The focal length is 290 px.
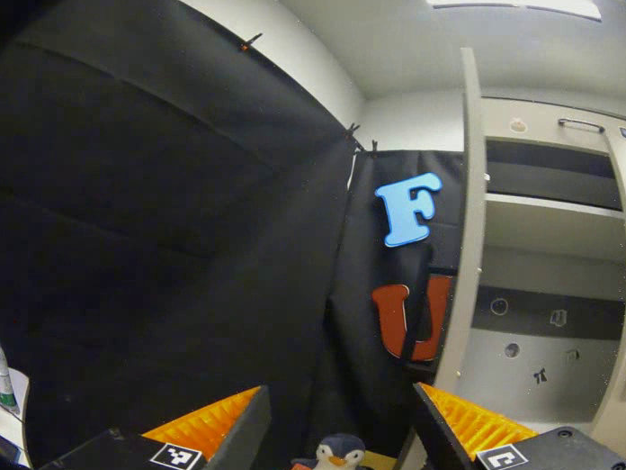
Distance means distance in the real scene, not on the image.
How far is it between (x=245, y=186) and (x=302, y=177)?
284 mm

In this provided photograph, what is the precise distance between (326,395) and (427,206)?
967mm

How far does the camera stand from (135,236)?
0.530 meters

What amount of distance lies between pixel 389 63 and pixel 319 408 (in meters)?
2.329

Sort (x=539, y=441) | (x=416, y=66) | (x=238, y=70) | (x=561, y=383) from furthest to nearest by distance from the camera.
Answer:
(x=416, y=66), (x=238, y=70), (x=561, y=383), (x=539, y=441)

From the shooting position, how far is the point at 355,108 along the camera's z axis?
6.543 feet

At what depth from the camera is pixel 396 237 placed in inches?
45.64

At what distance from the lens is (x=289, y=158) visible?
0.925 meters

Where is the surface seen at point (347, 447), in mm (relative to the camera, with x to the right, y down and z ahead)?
(51, 462, 416)

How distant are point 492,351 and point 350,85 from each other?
2.104 metres

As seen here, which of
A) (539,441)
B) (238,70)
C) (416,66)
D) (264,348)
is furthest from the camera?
(416,66)

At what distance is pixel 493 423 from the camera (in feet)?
0.246

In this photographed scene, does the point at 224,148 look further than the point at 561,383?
Yes

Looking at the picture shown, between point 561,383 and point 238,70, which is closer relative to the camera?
point 561,383

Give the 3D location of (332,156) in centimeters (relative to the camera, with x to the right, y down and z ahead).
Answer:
(7.4, -38.1, 119.8)

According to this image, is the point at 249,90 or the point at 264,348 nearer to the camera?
the point at 249,90

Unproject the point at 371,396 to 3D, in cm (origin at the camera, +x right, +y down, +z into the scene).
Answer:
(20.6, 68.5, 92.1)

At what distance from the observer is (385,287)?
3.467ft

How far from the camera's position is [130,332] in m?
0.515

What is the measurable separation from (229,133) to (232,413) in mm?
728

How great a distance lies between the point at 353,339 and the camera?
1039 millimetres

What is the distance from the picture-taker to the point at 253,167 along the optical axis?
2.602 ft

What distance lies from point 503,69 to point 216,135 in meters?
1.867
